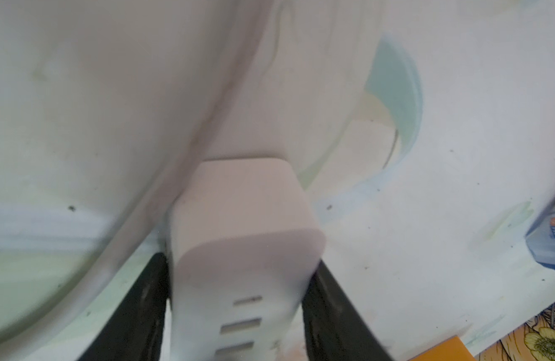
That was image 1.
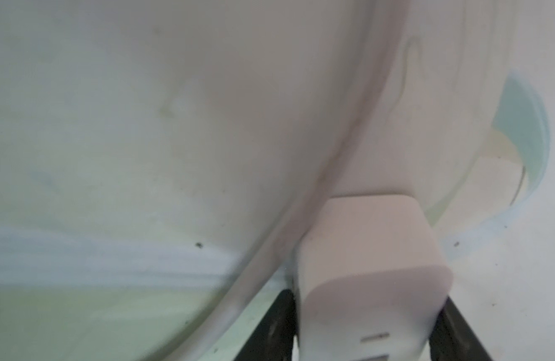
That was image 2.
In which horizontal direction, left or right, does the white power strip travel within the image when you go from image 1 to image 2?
right
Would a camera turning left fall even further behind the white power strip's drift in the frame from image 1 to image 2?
yes
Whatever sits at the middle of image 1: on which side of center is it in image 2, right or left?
right
